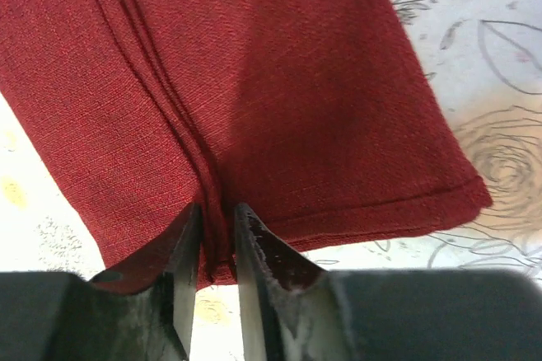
Report the distance the napkin at (237, 81) lies ahead of the fingertips along the gripper's heading.
Options: 0.023 m | 0.013 m
Answer: 0.023 m
Where does the napkin at (237, 81) sit laterally compared with the fingertips?
Answer: 0.007 m right
